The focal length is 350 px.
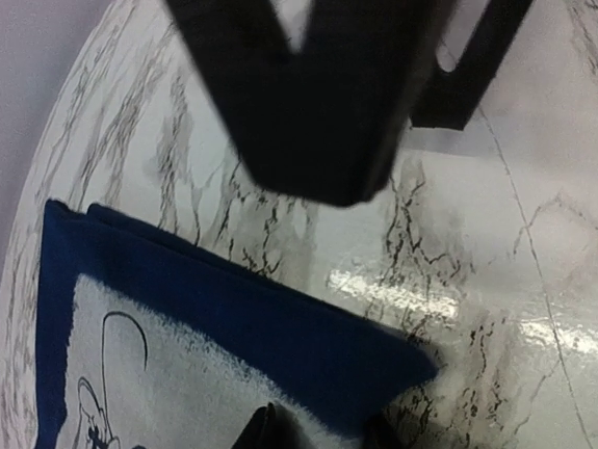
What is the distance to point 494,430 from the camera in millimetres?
75

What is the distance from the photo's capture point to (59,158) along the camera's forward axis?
271 millimetres

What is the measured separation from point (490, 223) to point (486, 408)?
0.053 m

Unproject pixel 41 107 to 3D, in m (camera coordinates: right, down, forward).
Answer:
(-0.326, -0.150, 0.346)

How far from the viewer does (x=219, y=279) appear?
0.112m

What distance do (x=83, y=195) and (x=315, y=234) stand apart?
190mm

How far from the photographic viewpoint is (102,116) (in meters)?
0.238

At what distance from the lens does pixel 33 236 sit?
266 millimetres

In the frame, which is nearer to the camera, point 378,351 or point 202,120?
point 378,351

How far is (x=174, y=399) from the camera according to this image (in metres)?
0.102

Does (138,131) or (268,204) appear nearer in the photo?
(268,204)

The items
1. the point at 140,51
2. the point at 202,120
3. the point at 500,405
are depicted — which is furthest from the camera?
the point at 140,51

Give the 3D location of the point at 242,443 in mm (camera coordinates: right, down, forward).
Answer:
(-14, 50, 70)

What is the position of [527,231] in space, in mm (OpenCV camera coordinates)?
(65, 1, 85)

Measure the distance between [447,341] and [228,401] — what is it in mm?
67

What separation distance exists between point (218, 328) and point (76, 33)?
1.547ft

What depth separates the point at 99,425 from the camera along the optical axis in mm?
118

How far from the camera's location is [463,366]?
0.085m

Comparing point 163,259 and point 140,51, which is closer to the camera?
point 163,259

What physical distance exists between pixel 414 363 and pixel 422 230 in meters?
0.039

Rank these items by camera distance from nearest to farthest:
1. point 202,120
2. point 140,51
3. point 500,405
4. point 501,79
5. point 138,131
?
point 500,405
point 501,79
point 202,120
point 138,131
point 140,51

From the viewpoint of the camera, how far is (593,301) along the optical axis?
70mm

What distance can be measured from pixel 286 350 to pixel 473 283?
0.056m
